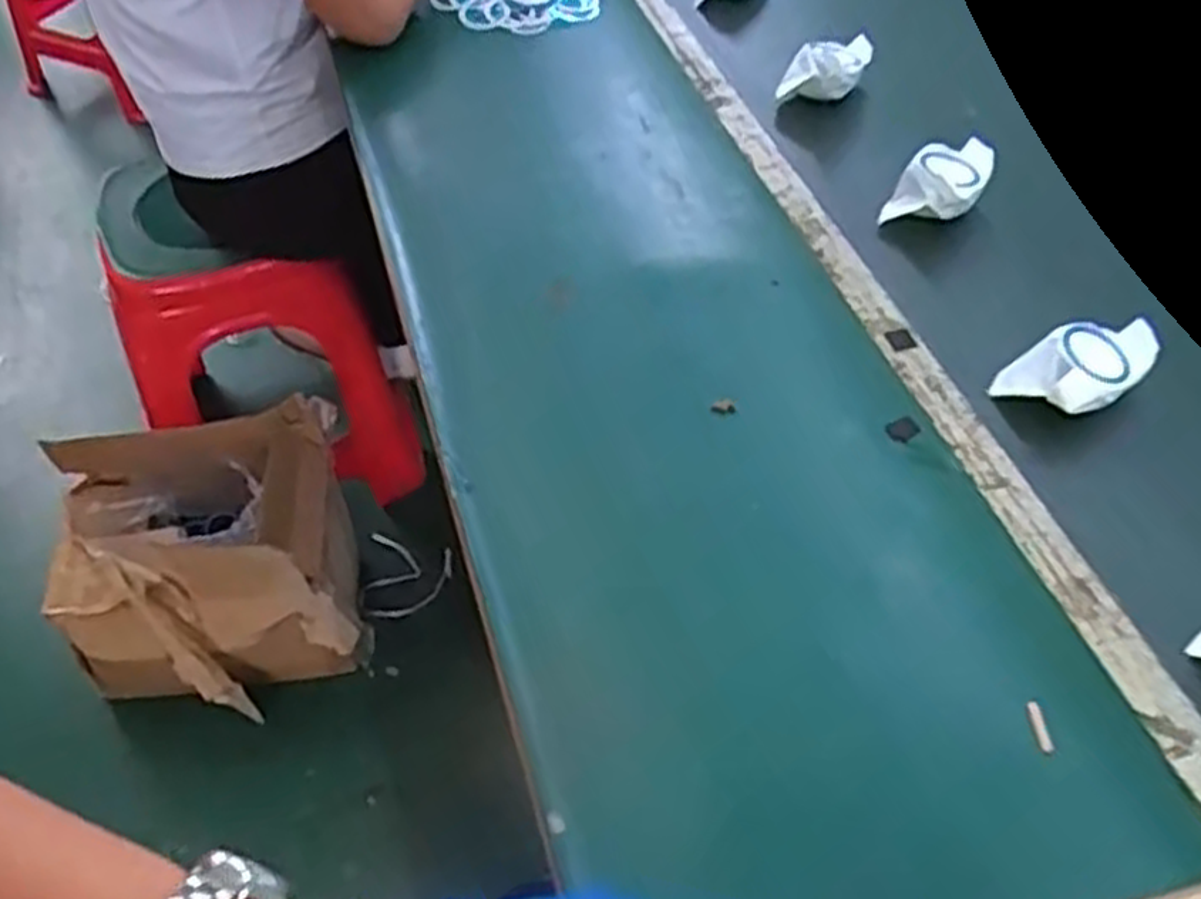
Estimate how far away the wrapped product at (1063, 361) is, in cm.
76.5
